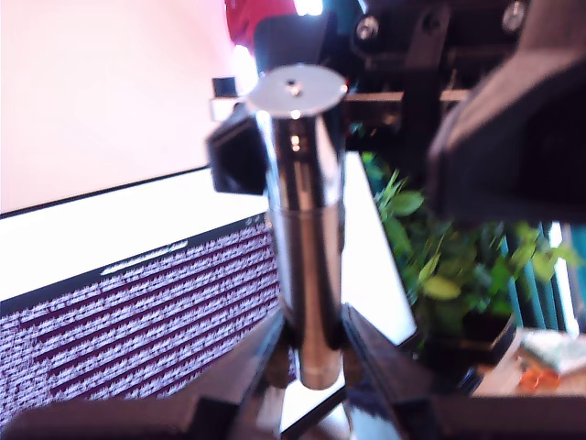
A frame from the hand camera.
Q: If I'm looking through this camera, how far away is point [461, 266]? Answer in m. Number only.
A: 0.678
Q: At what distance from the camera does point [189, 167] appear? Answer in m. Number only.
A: 0.486
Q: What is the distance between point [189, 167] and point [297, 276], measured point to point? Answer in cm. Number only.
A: 42.0
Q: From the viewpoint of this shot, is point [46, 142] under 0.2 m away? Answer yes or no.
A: no
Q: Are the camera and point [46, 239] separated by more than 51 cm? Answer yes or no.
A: no
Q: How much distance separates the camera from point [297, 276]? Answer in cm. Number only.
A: 9.7
